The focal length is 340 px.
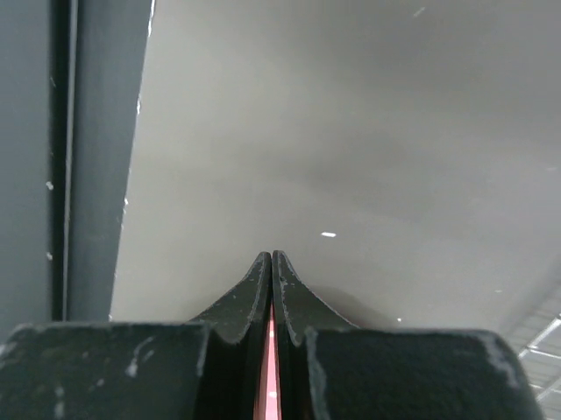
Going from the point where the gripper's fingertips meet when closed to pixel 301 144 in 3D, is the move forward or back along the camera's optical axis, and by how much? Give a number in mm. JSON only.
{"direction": "forward", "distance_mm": 29}

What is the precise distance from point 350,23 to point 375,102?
0.123 ft

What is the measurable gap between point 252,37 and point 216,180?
0.07m

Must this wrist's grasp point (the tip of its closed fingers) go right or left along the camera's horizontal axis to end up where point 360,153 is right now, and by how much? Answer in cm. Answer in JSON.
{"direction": "right", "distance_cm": 4.6}

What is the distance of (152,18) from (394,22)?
10.6cm

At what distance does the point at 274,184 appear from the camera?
0.622ft

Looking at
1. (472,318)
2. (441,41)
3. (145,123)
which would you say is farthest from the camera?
(472,318)

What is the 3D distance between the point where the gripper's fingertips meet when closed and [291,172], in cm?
5.7

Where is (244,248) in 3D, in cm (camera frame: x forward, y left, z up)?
(21.2, 2.2, -2.2)

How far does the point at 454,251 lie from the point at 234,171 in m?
0.14

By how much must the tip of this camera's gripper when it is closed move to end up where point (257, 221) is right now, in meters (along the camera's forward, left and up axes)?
(0.053, 0.010, 0.015)

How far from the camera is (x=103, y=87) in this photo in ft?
0.55

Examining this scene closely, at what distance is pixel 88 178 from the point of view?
192 mm

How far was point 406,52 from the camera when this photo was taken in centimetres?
15.4

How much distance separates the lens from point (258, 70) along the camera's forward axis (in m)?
0.16

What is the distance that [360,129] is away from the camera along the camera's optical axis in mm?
173

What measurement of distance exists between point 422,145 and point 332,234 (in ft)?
0.23

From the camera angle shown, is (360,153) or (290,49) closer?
(290,49)

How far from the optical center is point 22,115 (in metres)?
0.17

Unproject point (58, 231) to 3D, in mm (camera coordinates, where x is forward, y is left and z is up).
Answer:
(211, 138, -11)

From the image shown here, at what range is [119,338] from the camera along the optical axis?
33 millimetres

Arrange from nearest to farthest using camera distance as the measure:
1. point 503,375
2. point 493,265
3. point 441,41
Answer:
1. point 503,375
2. point 441,41
3. point 493,265

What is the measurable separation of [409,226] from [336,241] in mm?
44

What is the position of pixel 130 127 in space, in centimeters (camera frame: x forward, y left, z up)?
(17.6, 7.7, 4.4)

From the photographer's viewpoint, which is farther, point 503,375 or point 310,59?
point 310,59

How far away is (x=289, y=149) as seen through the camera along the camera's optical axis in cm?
17.9

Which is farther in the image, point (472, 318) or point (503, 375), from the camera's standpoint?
point (472, 318)
